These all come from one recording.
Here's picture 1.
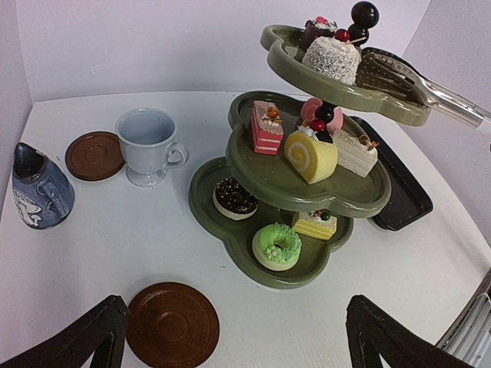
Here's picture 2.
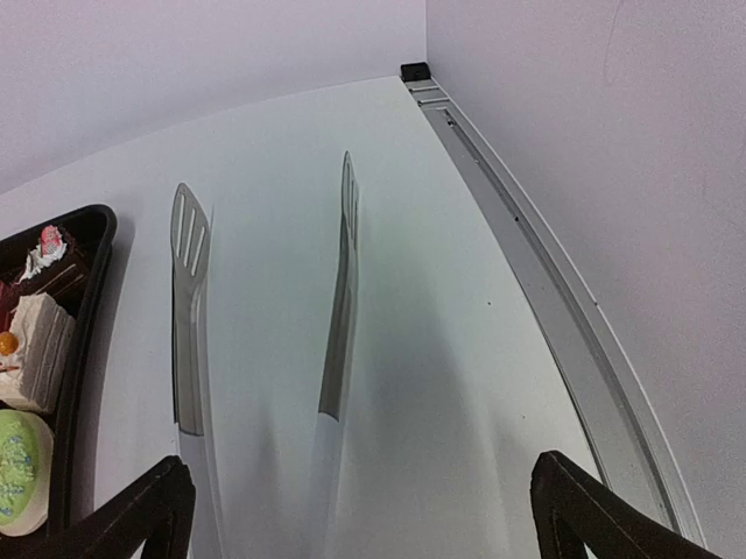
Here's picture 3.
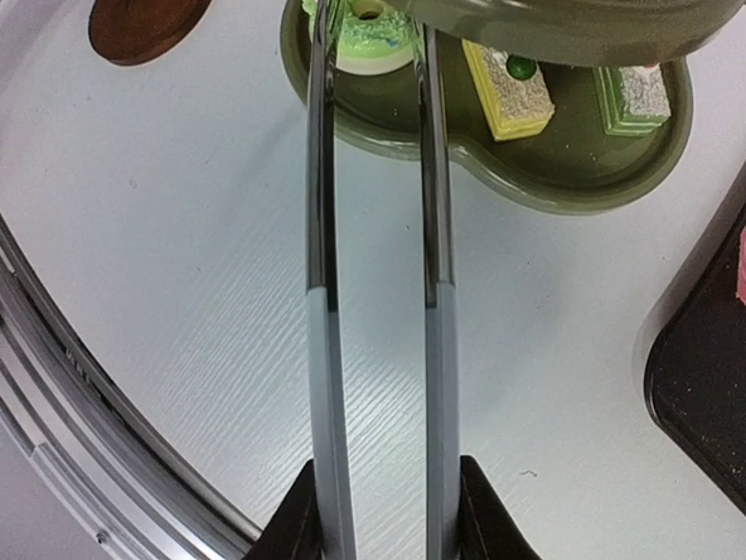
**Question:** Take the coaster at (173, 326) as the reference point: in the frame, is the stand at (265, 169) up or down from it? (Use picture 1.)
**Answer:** Up

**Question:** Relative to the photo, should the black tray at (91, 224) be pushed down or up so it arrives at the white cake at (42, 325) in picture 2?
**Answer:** Down

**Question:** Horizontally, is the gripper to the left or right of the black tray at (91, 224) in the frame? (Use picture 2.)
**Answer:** Right

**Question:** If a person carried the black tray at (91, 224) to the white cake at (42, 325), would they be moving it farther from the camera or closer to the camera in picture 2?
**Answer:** Closer

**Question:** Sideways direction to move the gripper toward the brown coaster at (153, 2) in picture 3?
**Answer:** Left

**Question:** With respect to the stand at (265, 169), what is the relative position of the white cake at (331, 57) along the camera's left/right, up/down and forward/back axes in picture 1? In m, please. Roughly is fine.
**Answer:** Right: 0.05 meters; up: 0.09 meters; back: 0.08 meters

